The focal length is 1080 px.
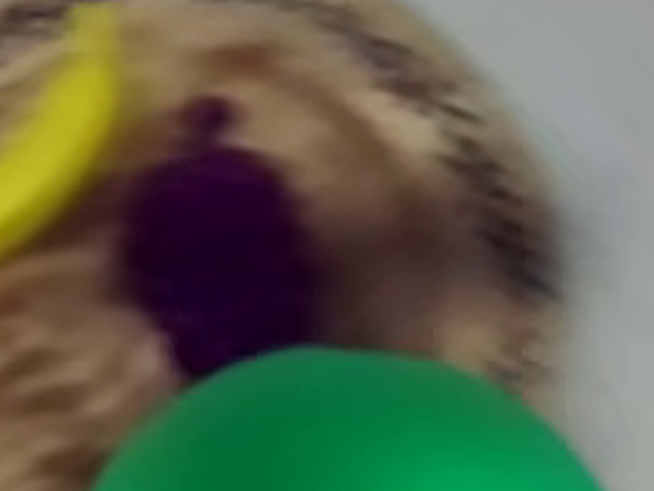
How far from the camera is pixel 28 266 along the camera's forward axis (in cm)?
40.7

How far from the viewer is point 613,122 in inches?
16.65

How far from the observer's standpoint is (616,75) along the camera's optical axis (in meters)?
0.427

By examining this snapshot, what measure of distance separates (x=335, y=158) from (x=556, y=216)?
8.9 centimetres

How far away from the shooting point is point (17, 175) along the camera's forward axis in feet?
1.248

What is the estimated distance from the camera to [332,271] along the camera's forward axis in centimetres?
40.7

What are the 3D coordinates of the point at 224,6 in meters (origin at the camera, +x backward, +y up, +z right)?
(-0.424, 0.096, -0.042)

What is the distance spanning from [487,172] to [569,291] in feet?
0.184

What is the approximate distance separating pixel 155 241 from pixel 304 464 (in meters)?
0.276

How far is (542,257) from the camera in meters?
0.399

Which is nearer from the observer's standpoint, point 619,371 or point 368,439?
point 368,439

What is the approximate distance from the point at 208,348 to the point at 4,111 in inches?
5.41

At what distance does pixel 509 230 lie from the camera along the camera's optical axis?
402 mm

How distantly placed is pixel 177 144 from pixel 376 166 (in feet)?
0.256

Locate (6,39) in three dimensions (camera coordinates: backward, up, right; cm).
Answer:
(-42.0, 8.5, -13.1)

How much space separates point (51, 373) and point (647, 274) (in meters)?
0.235

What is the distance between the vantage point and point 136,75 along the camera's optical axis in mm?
420

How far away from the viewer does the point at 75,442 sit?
1.287 ft

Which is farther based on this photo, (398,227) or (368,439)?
(398,227)

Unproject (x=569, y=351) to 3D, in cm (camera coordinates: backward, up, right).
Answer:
(-40.3, -4.0, 9.3)
